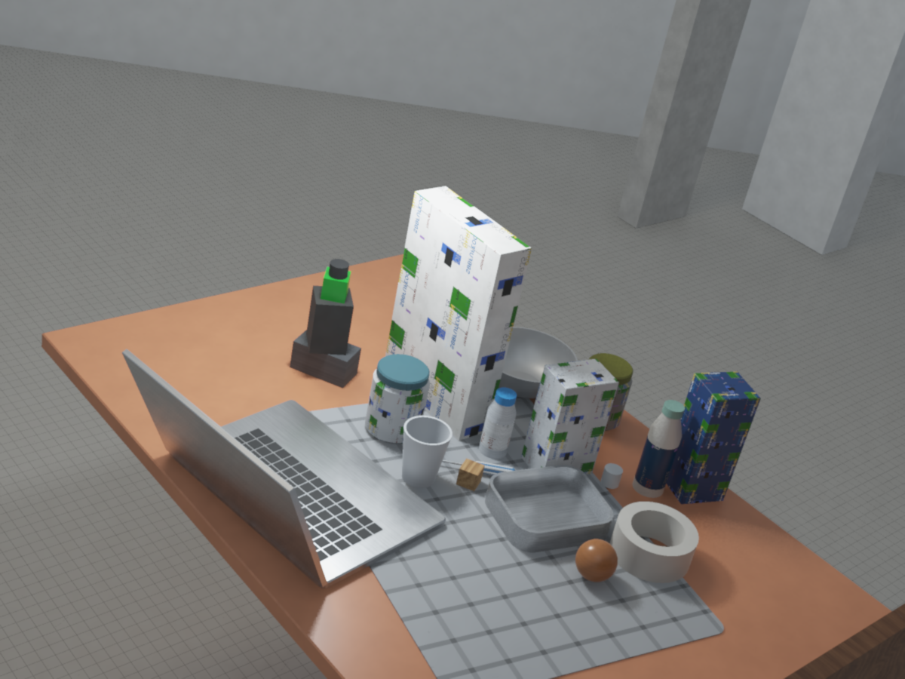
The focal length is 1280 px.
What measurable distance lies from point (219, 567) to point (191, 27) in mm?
2714

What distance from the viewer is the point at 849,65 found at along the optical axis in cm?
418.3

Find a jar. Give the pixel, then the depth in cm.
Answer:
[396,396], 183.7 cm

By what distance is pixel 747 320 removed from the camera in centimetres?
391.6

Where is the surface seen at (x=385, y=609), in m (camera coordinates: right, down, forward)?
(-0.083, 0.335, 1.594)

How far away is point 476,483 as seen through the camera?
181.9 centimetres

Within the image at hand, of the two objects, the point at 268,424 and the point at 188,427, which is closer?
the point at 188,427

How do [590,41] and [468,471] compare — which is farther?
[590,41]

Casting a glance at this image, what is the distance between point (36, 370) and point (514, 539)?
5.593ft

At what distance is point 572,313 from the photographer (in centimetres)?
375.5

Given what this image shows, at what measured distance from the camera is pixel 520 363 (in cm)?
212.4

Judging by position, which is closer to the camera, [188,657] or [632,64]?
[188,657]

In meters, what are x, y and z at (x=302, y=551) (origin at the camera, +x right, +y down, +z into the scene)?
(-0.183, 0.258, 1.562)

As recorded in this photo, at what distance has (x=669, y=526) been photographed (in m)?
1.786

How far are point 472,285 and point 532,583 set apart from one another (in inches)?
16.80

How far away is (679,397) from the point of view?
3.462 metres

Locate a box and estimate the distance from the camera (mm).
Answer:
(457, 305), 1858 mm

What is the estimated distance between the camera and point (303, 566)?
1.600 meters

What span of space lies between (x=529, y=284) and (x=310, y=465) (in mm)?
2141
